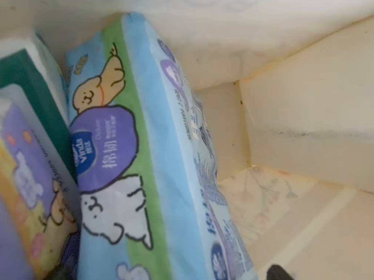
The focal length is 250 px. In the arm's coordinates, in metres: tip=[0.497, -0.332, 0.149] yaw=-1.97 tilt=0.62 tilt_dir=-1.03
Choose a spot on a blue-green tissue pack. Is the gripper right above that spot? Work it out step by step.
Blue-green tissue pack: pixel (151, 187)
Spot straight below the gripper: (171, 279)
Offset right in the image ≈ -0.007 m
Offset up in the image ≈ 0.033 m
Image right, in the arm's axes = (cos(yaw), sin(yaw)) = (cos(-1.97), sin(-1.97)) = (-0.389, -0.921)
Image up, in the arm's axes = (-sin(yaw), cos(yaw)) = (0.921, -0.389)
Move = offset right × image right + offset up × image up = -0.007 × (-0.389, -0.921) + 0.033 × (0.921, -0.389) = (0.033, -0.006) m
New position = tip + move = (0.497, -0.332) + (0.033, -0.006) = (0.530, -0.338) m
Distance to move = √(0.033² + (-0.006)²) = 0.034 m
Lined up (within 0.02 m)? 0.034 ≥ 0.02, so no
